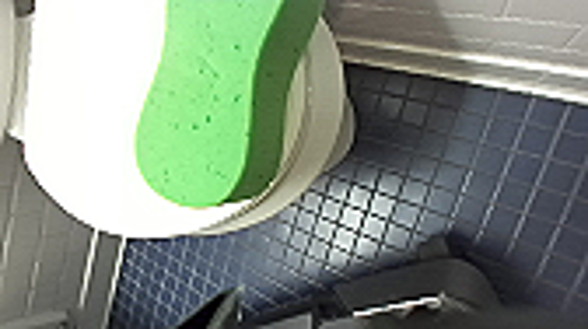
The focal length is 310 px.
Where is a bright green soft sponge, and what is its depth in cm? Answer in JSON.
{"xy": [211, 127], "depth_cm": 23.0}
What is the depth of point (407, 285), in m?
0.434
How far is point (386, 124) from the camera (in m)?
0.665
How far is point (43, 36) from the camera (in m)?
0.415
